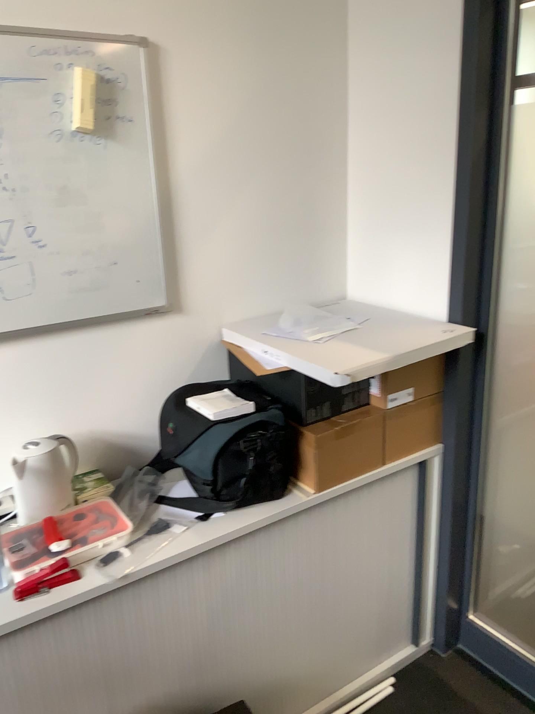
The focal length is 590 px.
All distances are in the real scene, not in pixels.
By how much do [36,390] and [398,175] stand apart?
1.21m

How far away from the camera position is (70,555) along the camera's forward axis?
50.6 inches

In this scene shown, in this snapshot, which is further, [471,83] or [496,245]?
[496,245]

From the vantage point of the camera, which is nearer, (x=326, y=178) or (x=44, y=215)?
(x=44, y=215)

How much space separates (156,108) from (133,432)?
896 millimetres

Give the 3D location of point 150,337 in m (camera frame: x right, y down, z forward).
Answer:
(-0.33, -0.03, 1.70)

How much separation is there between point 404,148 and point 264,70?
47cm

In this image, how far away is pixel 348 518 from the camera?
5.58 feet

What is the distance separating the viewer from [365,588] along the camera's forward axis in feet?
5.97

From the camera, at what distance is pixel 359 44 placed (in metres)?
1.81

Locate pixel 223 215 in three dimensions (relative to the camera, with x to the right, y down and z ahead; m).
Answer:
(-0.13, -0.40, 1.75)

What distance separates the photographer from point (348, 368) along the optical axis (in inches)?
56.4

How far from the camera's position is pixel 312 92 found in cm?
183

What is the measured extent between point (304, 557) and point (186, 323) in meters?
0.74

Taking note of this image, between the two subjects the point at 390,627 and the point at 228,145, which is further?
the point at 390,627

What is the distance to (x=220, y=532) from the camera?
1448mm

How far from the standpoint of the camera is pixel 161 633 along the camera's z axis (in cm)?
142

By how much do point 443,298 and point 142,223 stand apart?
0.88 meters

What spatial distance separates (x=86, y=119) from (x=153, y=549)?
1.04 m

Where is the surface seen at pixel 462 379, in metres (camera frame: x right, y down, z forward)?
(0.58, 0.09, 1.76)

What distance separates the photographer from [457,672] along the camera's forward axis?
1.95m

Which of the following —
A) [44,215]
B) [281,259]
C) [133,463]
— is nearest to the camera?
[44,215]

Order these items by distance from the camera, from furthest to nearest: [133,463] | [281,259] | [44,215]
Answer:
1. [281,259]
2. [133,463]
3. [44,215]
